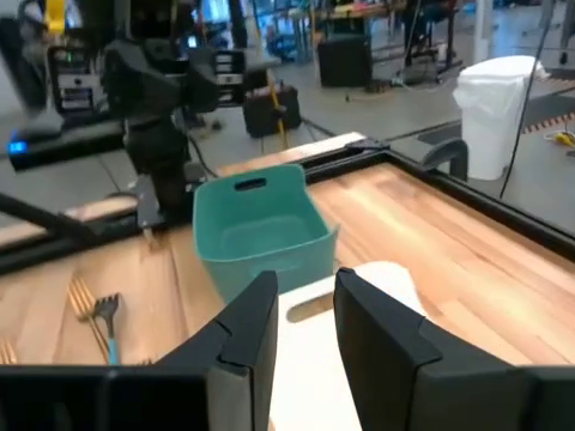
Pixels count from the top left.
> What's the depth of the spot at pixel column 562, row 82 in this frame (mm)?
3786 mm.
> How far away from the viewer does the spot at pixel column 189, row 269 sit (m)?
0.487 m.
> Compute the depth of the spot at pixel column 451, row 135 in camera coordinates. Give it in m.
2.903 m.
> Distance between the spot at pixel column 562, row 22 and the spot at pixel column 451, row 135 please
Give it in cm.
253.8 cm.
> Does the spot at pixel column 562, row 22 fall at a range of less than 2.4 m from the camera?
No.
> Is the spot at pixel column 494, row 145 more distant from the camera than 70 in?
Yes.
